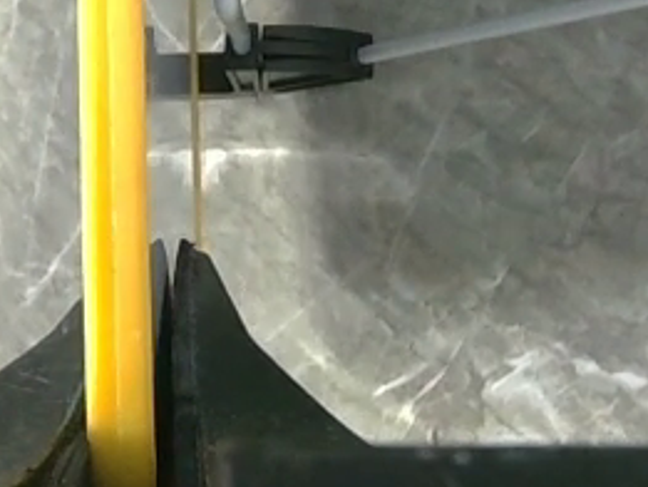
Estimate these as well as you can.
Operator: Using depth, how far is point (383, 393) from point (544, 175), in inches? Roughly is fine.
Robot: 3
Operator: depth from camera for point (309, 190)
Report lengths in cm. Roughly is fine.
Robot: 31
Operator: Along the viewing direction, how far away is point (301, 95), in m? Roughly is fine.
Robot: 0.30
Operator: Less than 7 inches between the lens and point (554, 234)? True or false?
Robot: False.
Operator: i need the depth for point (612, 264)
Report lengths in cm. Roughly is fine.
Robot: 24
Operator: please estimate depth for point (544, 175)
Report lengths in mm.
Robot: 248
